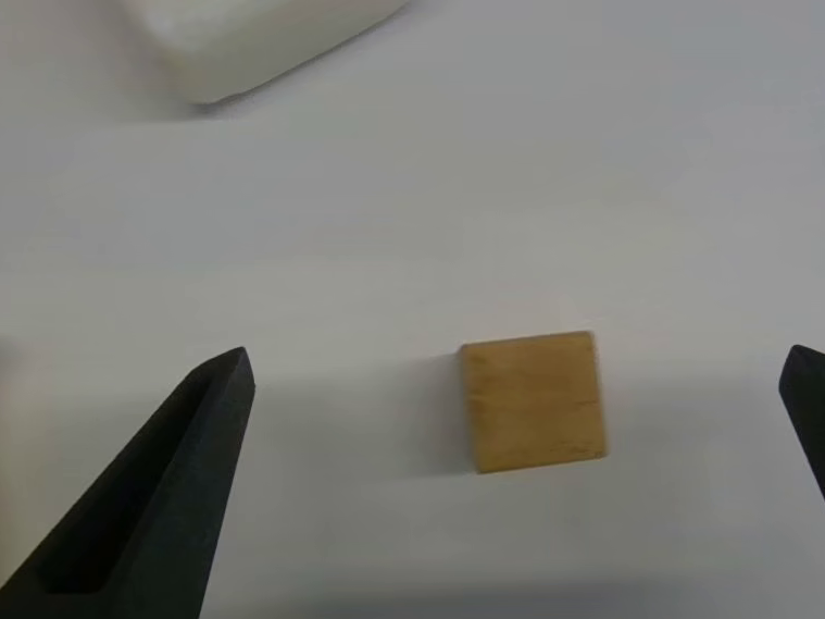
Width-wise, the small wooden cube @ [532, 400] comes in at 0.029 m.
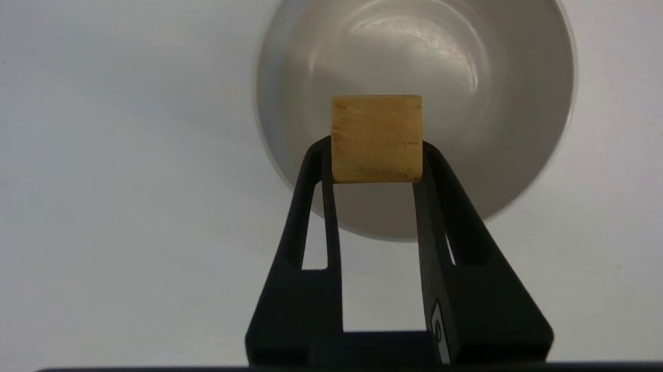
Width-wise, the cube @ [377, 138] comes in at 0.027 m.
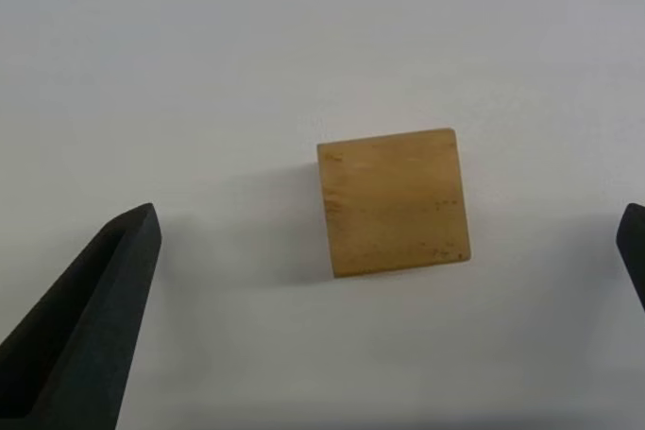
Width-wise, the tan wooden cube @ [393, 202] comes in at 0.028 m.
